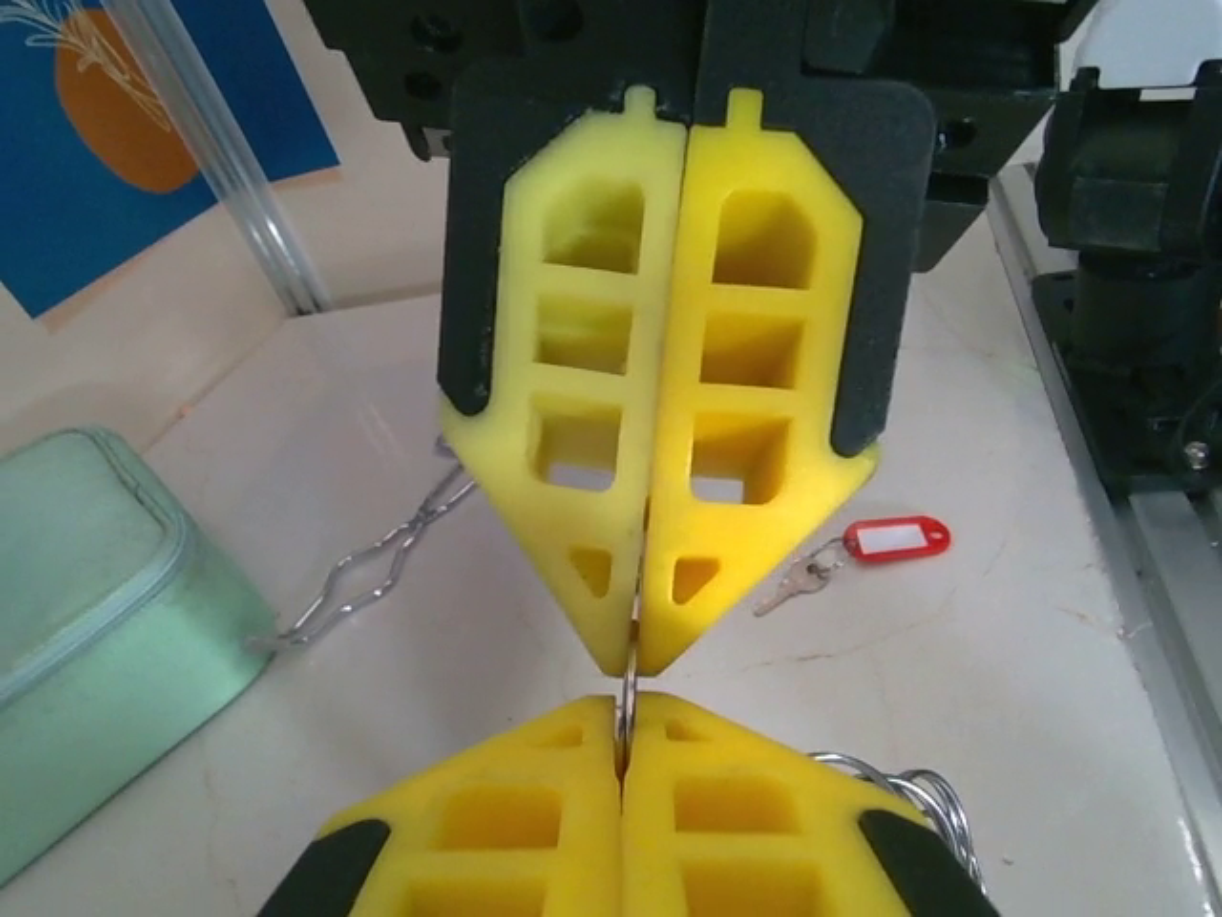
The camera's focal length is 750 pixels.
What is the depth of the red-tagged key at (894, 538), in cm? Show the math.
True size ~ 4.7 cm
Edges: (845, 543), (949, 534)
Size in the image = sqrt((949 - 845)**2 + (543 - 534)**2) = 104 px
Distance = focal length * true size / size in the image = 750 * 4.7 / 104 = 33.9 cm
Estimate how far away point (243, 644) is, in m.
0.383
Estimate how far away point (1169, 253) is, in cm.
31.8
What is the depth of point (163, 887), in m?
0.313
